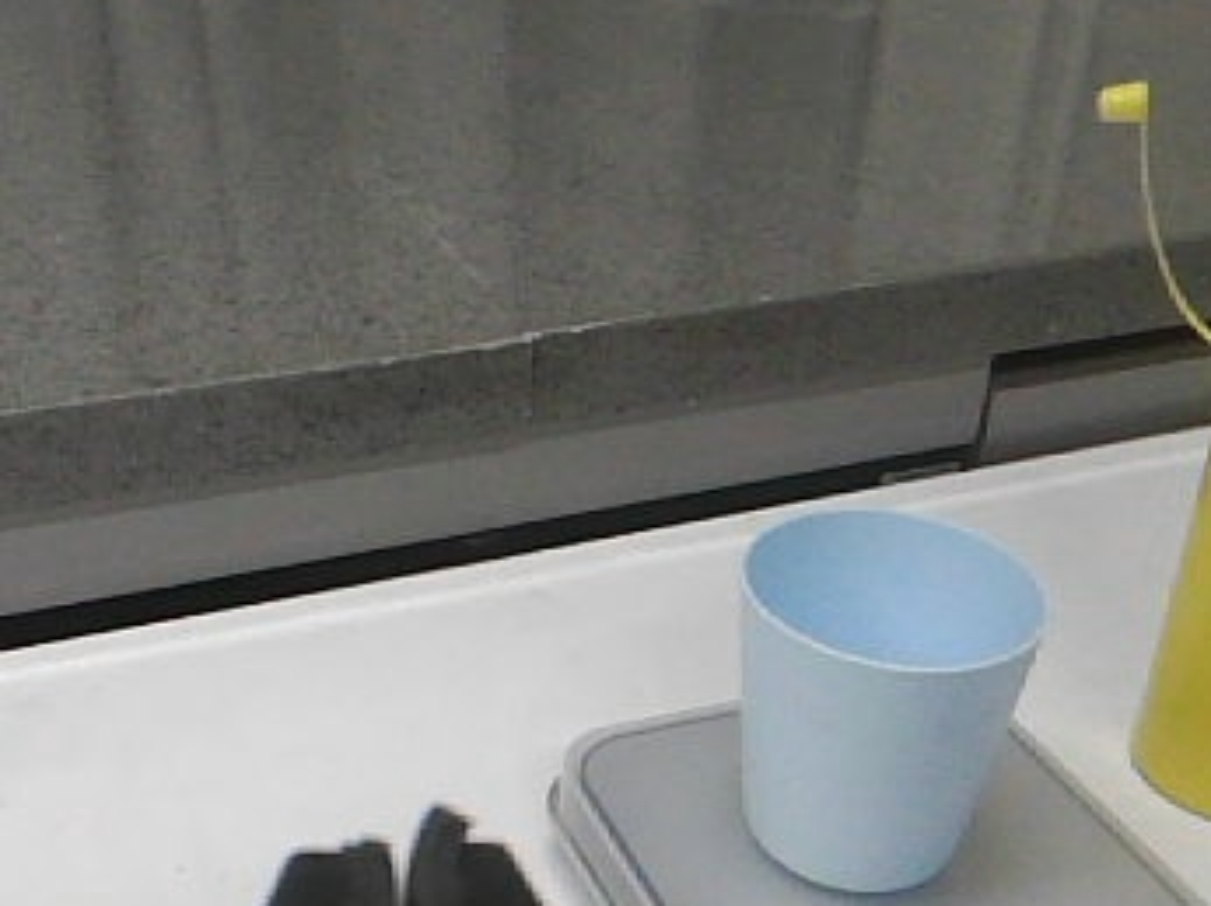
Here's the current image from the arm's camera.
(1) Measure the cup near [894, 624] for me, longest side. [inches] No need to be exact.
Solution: Roughly 4 inches.
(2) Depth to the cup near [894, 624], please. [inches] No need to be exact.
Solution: Roughly 18 inches.
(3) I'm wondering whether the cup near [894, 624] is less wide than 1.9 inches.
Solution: No.
